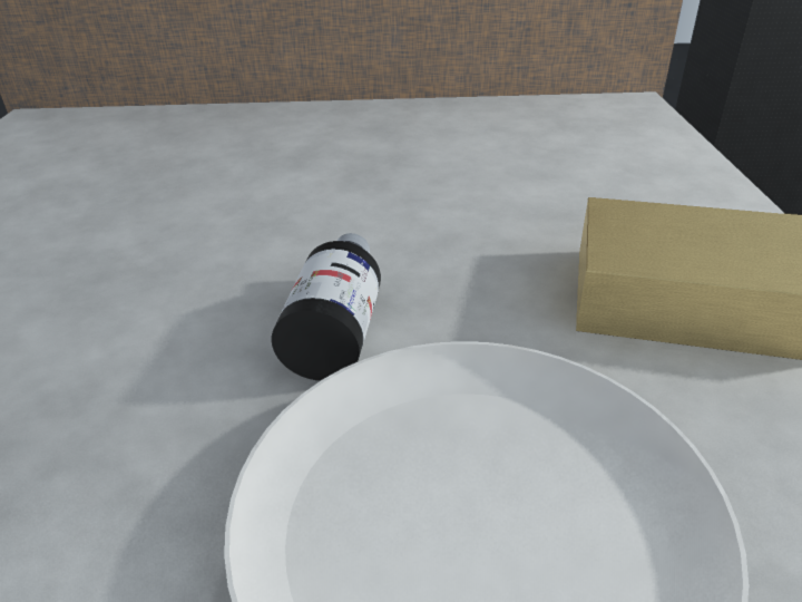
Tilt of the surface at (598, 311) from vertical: 0 deg
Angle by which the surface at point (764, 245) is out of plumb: 90 deg
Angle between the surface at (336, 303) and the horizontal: 28 deg
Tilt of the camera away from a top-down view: 55 deg
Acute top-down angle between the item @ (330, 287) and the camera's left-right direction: 82 deg
